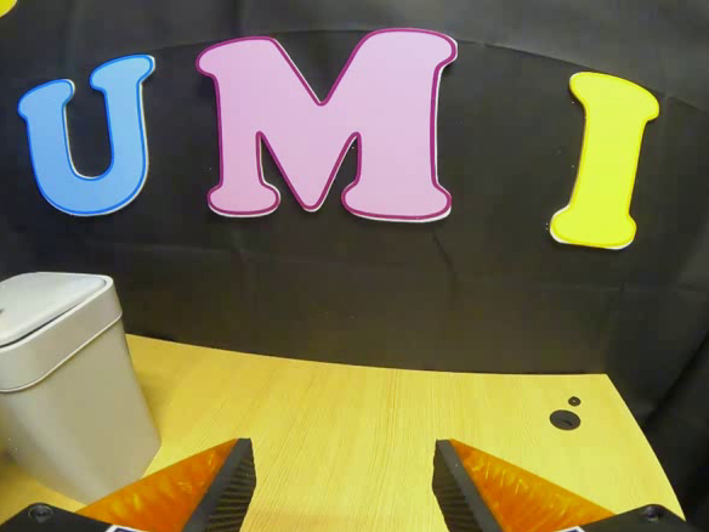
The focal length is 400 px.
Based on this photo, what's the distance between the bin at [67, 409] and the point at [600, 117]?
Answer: 760 mm
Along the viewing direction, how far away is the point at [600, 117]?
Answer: 425 mm
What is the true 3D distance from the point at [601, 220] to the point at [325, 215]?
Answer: 411 mm
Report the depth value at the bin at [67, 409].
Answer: 282 mm
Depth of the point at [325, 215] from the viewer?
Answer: 546 mm
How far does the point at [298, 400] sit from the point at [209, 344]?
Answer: 240 mm
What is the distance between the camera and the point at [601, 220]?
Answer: 490 mm
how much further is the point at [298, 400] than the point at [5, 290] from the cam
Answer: 276 mm
